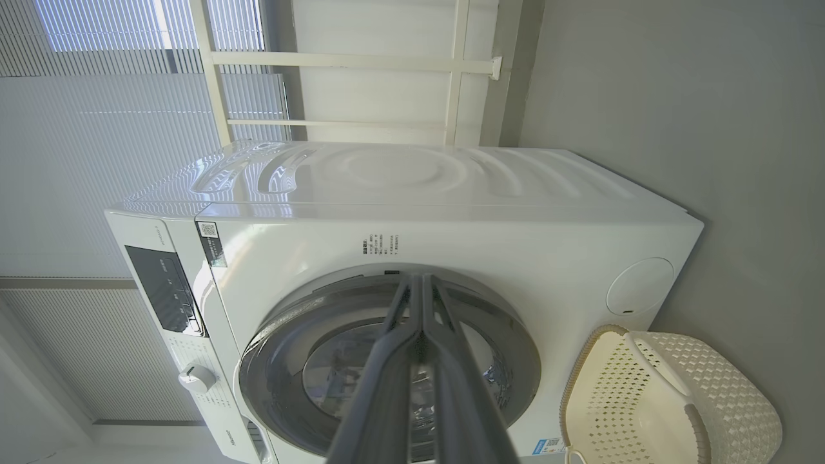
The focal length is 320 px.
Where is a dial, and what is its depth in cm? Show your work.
Pixel: (194, 379)
Edges: (186, 368), (208, 389)
Span in pixels = √((208 − 186)² + (389 − 368)²) = 30 px
Real span ≈ 4.9 cm
Distance from the camera = focal length × real span ÷ span in pixels = 320 × 4.9 ÷ 30 = 52.3 cm
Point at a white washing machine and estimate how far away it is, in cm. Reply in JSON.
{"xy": [451, 245], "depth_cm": 41.0}
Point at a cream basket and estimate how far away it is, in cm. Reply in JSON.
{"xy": [728, 394], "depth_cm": 31.2}
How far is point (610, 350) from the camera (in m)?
0.51
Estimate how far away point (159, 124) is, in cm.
119.5
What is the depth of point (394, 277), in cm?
38.9
